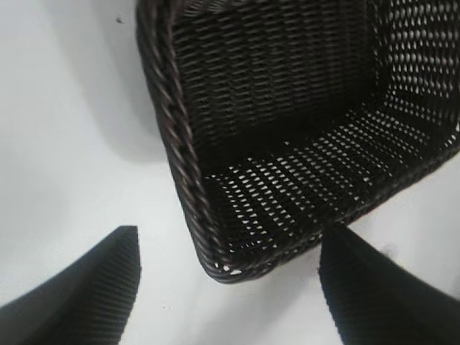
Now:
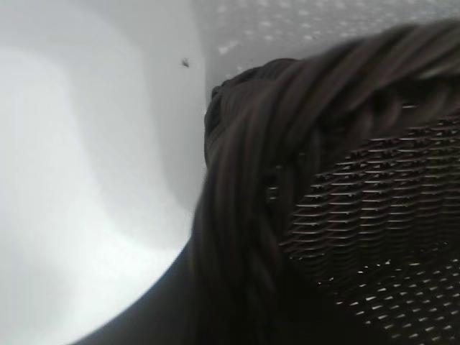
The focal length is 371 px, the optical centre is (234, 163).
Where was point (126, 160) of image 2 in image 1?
[93, 95]
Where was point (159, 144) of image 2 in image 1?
[115, 82]
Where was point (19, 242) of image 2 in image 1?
[24, 164]
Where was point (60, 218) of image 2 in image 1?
[51, 143]
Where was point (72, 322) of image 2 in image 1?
[70, 230]
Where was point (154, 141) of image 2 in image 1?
[111, 80]
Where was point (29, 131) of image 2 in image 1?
[23, 76]
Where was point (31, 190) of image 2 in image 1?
[29, 122]
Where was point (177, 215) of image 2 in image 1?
[136, 137]
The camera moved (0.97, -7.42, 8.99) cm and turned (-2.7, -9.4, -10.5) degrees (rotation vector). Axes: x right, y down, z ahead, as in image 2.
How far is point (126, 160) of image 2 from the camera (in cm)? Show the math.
In image 1: (93, 95)
Lens distortion: small
Without the rotation = (93, 95) rotated by (2.7, 9.4, 10.5) degrees = (173, 62)
Disparity in y = 62 - 160 = -98 px
Pixels from centre = 62 - 163 = -101 px
Depth = (focal length * move down - pixels from centre * move ahead) / disparity = (371 * (-7.42) - (-101) * 8.99) / (-98) = (-2752.82 - (-907.99)) / (-98) = -1844.83 / (-98) = 18.8 cm
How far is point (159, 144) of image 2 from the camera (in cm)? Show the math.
In image 1: (115, 82)
Lens distortion: small
Without the rotation = (115, 82) rotated by (2.7, 9.4, 10.5) degrees = (196, 52)
Disparity in y = 52 - 144 = -92 px
Pixels from centre = 52 - 163 = -111 px
Depth = (focal length * move down - pixels from centre * move ahead) / disparity = (371 * (-7.42) - (-111) * 8.99) / (-92) = (-2752.82 - (-997.89)) / (-92) = -1754.93 / (-92) = 19.1 cm
